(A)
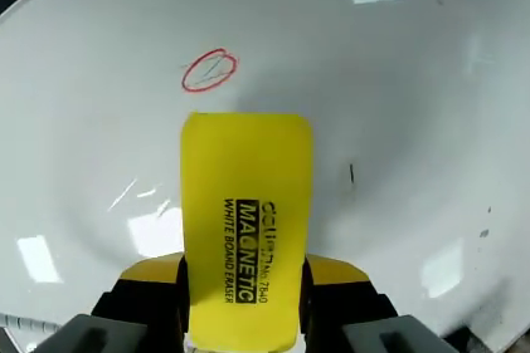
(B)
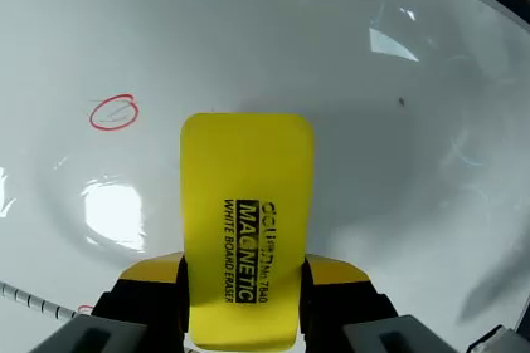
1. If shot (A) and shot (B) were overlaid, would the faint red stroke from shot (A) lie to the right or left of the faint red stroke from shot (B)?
right
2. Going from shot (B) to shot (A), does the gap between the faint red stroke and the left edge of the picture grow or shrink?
grow
